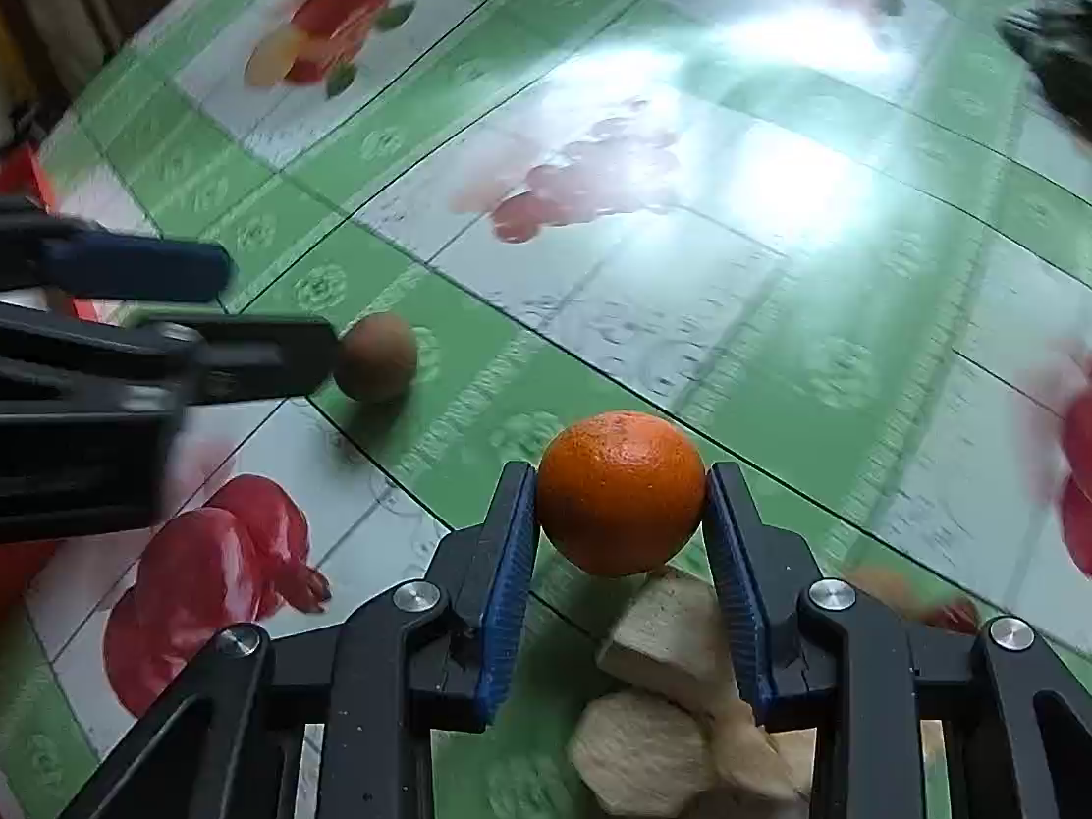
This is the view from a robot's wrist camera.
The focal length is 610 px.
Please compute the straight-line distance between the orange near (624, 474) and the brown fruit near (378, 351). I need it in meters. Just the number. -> 0.082
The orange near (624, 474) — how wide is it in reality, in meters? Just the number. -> 0.032
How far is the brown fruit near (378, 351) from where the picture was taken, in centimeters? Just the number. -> 15.4
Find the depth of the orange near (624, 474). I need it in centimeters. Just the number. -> 10.8
